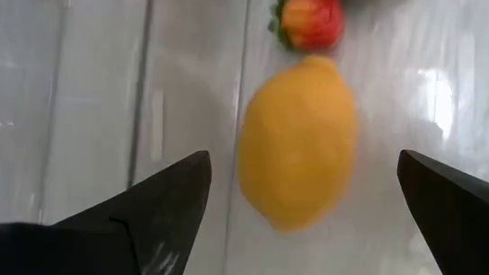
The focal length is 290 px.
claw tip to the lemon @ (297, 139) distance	1.0 centimeters.
